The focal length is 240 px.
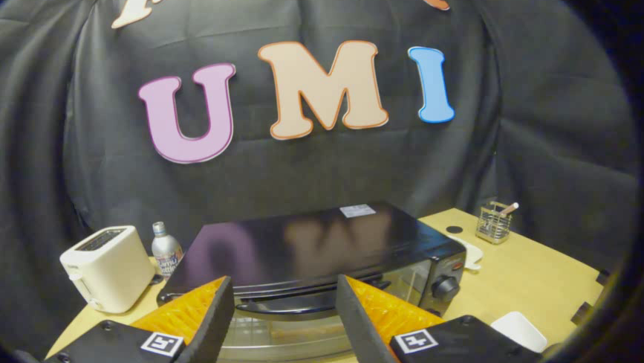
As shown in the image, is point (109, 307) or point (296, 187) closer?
point (109, 307)

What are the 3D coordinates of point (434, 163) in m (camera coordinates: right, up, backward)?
(0.398, 0.073, -0.793)

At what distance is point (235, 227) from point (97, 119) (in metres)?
0.69

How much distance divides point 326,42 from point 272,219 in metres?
0.61

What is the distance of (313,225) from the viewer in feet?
1.18

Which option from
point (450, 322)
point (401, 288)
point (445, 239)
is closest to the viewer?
point (450, 322)

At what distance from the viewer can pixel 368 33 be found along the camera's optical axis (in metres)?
0.65

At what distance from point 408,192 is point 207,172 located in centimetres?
64.4

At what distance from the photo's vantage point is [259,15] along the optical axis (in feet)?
1.87

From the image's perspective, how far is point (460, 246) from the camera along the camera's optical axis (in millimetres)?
246

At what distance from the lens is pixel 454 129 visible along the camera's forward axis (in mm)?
785

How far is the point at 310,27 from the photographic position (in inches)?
24.00

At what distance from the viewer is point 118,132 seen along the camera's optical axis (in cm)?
55.2

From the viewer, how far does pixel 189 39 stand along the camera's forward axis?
0.54 meters

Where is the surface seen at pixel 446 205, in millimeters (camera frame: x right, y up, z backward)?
(480, -103, -841)

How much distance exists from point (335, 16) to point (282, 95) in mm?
380

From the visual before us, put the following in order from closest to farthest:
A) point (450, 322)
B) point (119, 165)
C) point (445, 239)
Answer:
point (450, 322) < point (445, 239) < point (119, 165)

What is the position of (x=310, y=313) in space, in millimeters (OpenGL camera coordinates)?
(-6, -127, -177)

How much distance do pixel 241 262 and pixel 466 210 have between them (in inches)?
37.29

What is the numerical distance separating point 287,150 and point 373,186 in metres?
0.30

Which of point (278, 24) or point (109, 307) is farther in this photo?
point (278, 24)

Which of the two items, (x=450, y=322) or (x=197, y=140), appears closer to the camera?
(x=450, y=322)

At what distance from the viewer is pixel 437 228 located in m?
0.71
